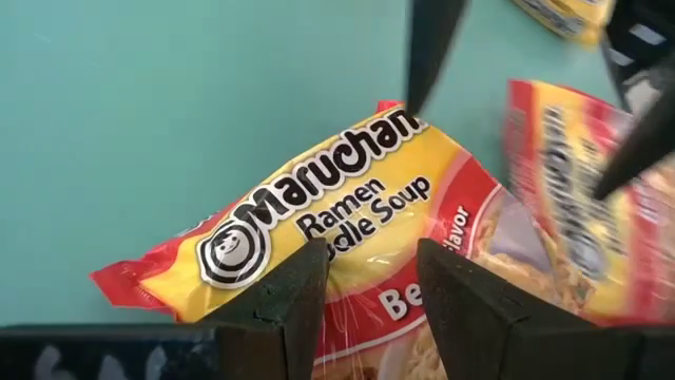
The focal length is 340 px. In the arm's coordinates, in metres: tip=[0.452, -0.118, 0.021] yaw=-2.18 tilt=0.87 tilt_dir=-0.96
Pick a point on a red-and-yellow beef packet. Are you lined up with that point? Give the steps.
Red-and-yellow beef packet: at (338, 238)
Going straight down, the gripper lands at: (371, 253)
Error right in the picture ≈ -0.011 m
Error up in the picture ≈ 0.003 m
Picture right, in the arm's axes = (cos(yaw), sin(yaw)) = (cos(-2.18), sin(-2.18)) = (-0.572, -0.820)
Picture up, in the arm's axes = (-sin(yaw), cos(yaw)) = (0.820, -0.572)
Move = error right × picture right + error up × picture up = -0.011 × (-0.572, -0.820) + 0.003 × (0.820, -0.572) = (0.009, 0.007) m
Target = tip + move = (0.452, -0.118) + (0.009, 0.007) = (0.461, -0.111) m
Distance to move = √(0.009² + 0.007²) = 0.011 m
Lined up (within 0.02 m)? 0.011 < 0.02, so yes
